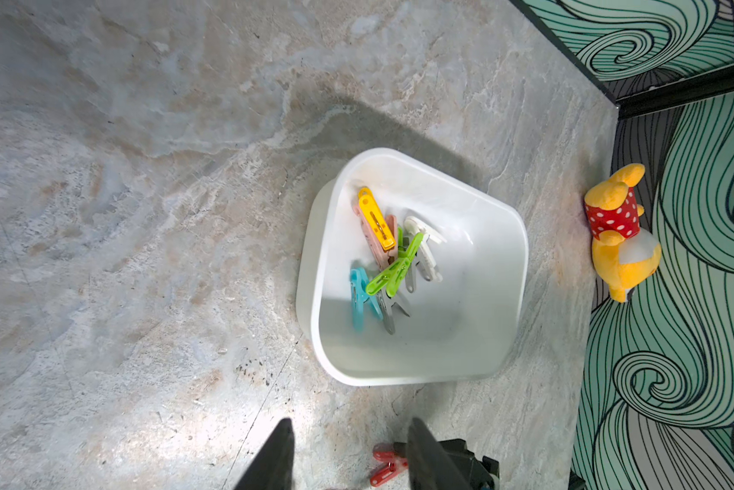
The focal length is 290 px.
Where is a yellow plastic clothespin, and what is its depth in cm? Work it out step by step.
Location: (366, 201)
Edge pixels: (360, 190), (391, 248)
Apparent size = √((391 − 360)² + (248 − 190)²) = 66 px
Physical size ≈ 6.1 cm
Distance = focal length × physical size / apparent size = 290 × 6.1 / 66 = 26.8 cm
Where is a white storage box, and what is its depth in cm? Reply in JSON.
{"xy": [453, 342], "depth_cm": 35.5}
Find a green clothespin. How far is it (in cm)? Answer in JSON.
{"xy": [389, 279], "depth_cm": 27.9}
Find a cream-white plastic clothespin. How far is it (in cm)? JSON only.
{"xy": [415, 227], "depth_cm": 30.2}
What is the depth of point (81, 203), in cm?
17.9
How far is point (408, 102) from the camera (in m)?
0.304
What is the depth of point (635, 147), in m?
0.594
